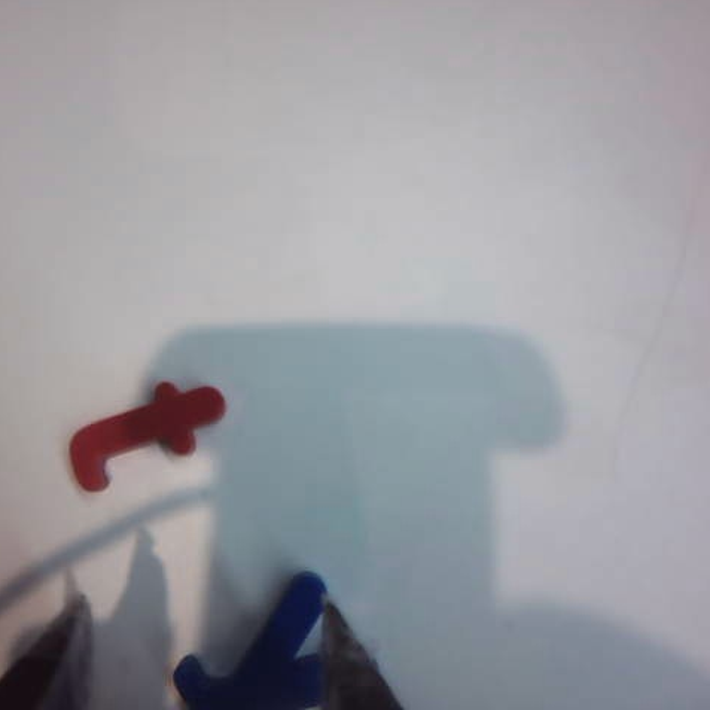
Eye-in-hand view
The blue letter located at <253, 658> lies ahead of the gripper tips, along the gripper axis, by 1.5 centimetres.
